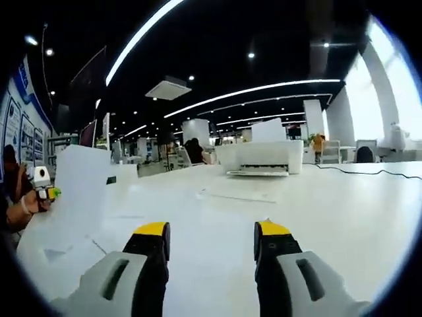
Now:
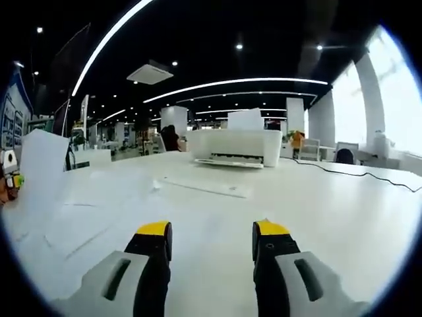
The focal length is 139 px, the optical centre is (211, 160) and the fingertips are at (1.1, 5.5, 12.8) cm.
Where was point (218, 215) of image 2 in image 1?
[248, 222]
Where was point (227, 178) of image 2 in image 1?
[257, 187]
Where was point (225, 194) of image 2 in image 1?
[256, 202]
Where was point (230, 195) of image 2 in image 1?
[261, 202]
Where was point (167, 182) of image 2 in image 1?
[205, 194]
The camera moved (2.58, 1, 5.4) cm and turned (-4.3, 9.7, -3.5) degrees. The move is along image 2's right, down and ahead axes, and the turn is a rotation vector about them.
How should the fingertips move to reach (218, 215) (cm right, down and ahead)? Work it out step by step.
Same point in image 1: (248, 222)
Lens distortion: small
With the camera's turn undone = (248, 222) rotated by (4.3, -9.7, 3.5) degrees = (220, 210)
Disparity in y = 210 - 215 = -5 px, too small to triangulate
Depth ≈ 19.8 cm
Right of the camera ≈ 1.0 cm
Down from the camera ≈ 8.3 cm
Offset = (right, down, depth) - fingertips = (1.0, 8.3, 19.8) - (1.1, 5.5, 12.8) = (-0.1, 2.8, 7.0) cm
Between the fingers? no
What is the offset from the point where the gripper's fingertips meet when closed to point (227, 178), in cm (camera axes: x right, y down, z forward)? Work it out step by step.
Same point in image 1: (257, 187)
Lens distortion: small
With the camera's turn undone = (257, 187) rotated by (4.3, -9.7, 3.5) degrees = (230, 177)
Disparity in x = 230 - 227 = 3 px, too small to triangulate
Depth ≈ 38.7 cm
Right of the camera ≈ 4.6 cm
Down from the camera ≈ 5.1 cm
Offset = (right, down, depth) - fingertips = (4.6, 5.1, 38.7) - (1.1, 5.5, 12.8) = (3.5, -0.4, 25.9) cm
Between the fingers? no
